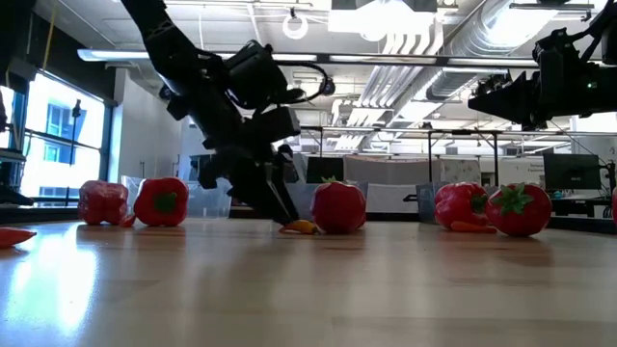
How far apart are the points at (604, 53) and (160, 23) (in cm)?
57.6
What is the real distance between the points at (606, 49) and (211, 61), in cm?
50.1
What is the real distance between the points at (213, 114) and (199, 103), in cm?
2.4
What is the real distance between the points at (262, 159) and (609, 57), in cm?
47.8
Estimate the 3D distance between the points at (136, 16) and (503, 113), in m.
0.51
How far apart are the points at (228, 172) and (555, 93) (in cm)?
37.4
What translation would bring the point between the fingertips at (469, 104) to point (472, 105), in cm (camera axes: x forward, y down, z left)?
-0.7, 0.3, -0.1
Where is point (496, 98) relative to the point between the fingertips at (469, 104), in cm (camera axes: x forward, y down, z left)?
-2.9, -0.2, -2.3
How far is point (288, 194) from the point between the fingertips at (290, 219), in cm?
3.7
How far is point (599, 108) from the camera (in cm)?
40.0
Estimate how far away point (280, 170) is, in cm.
42.3
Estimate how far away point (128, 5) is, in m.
0.40
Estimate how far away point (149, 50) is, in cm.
39.0
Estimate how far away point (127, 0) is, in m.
0.40
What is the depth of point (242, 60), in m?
0.42
